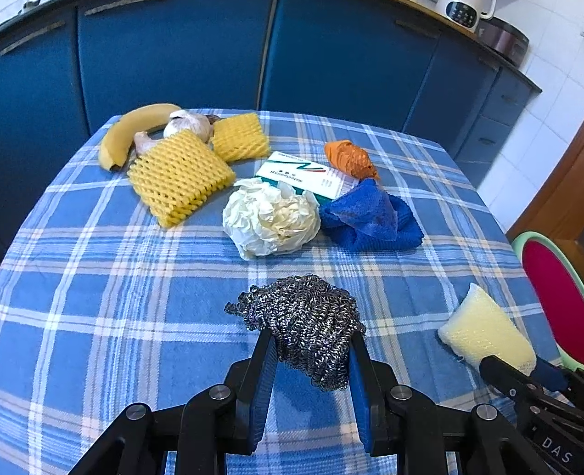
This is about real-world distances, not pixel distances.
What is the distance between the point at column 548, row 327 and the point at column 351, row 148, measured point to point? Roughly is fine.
28 cm
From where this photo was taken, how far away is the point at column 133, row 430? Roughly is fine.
5 cm
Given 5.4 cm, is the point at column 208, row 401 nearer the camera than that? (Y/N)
N
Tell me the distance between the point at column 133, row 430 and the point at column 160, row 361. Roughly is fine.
10 cm
